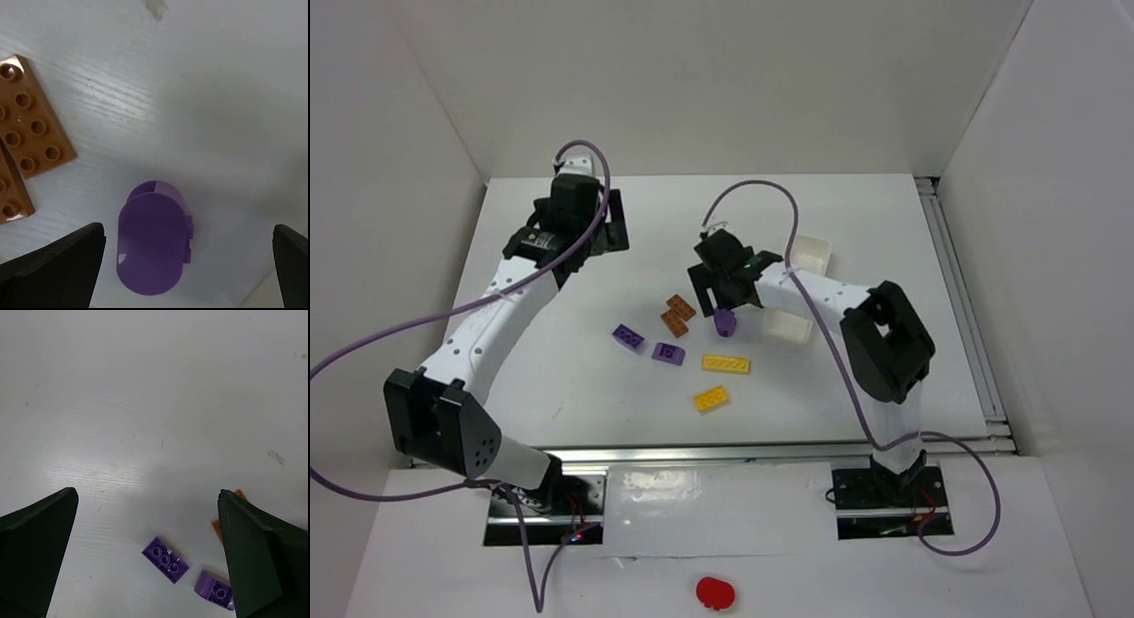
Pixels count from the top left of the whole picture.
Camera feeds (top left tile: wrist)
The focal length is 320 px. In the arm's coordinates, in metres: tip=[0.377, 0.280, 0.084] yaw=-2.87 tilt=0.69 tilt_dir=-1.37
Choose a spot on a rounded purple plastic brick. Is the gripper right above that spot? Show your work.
Rounded purple plastic brick: pixel (151, 241)
Where the gripper would land: (186, 215)
Offset right in the picture ≈ -0.020 m
Offset up in the picture ≈ -0.015 m
Picture right, in the arm's axes = (cos(yaw), sin(yaw)) = (cos(-2.87), sin(-2.87)) = (-0.963, -0.268)
Picture up, in the arm's axes = (-sin(yaw), cos(yaw)) = (0.268, -0.963)
Move = offset right × picture right + offset up × picture up = -0.020 × (-0.963, -0.268) + (-0.015) × (0.268, -0.963) = (0.015, 0.020) m
Goal = tip + move = (0.377, 0.280) + (0.015, 0.020) = (0.392, 0.300) m
Length of the move = √(0.015² + 0.020²) = 0.025 m
Lined up (within 0.02 m)? 0.025 ≥ 0.02, so no
